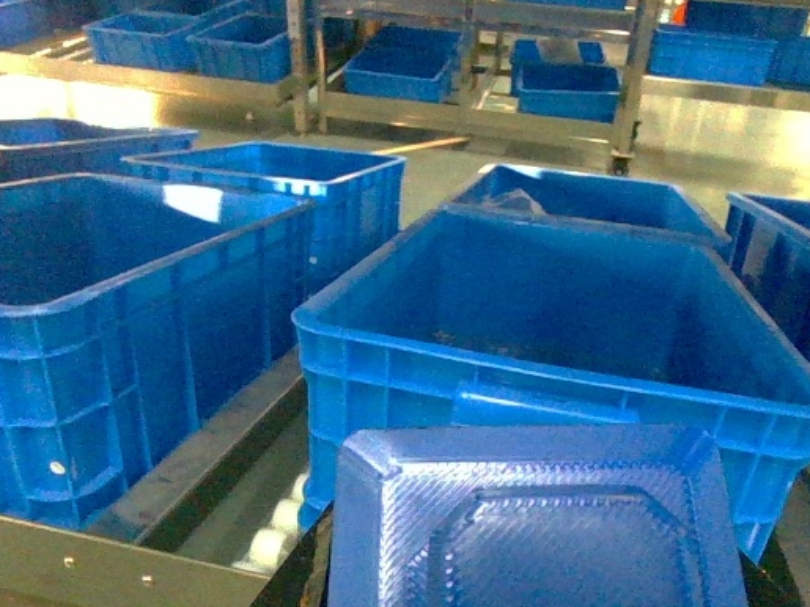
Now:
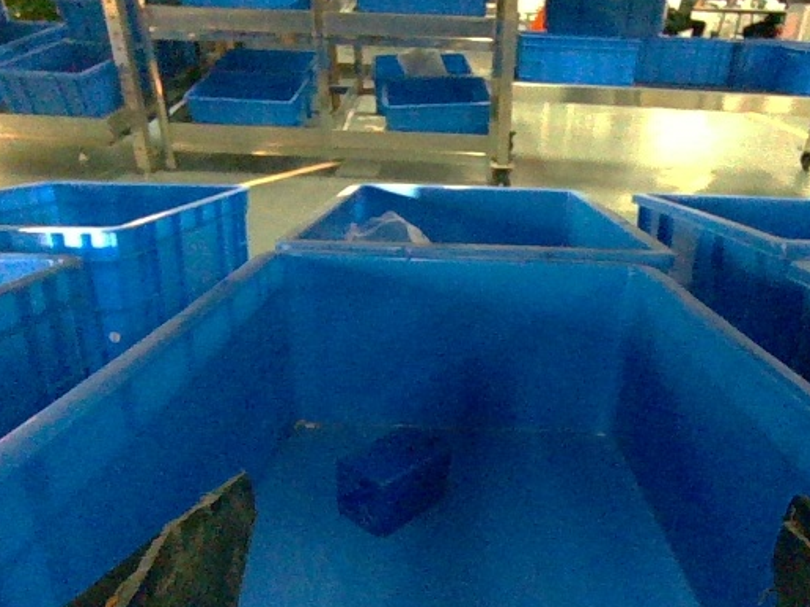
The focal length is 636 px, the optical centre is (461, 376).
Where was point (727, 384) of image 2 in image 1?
[730, 320]
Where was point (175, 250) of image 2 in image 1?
[356, 203]
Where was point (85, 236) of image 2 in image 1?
[306, 187]
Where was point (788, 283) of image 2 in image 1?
out of view
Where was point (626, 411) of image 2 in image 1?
[675, 350]
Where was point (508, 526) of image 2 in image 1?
hidden
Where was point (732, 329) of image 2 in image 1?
[742, 288]
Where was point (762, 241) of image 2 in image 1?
[807, 238]
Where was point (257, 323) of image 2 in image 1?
[426, 255]
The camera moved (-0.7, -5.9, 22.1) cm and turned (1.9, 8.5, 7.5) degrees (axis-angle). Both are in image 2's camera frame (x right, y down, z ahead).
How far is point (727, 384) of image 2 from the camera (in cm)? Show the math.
Match in image 1: (730, 320)
Lens distortion: small
Corrected for the turn = (730, 320) rotated by (-1.9, -8.5, -7.5) degrees = (617, 316)
Parallax in x = 617 - 727 = -110 px
Pixels from centre = 617 - 461 = 156 px
Depth = (focal length · move right - pixels from centre · move ahead) / parallax = (636 · (-0.7) - 156 · 22.1) / (-110) = (-445.2 - 3447.6) / (-110) = -3892.8 / (-110) = 35.4 cm
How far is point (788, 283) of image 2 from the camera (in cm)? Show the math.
Match in image 1: out of view, so can't triangulate
Depth by eye ≈ 54.9 cm
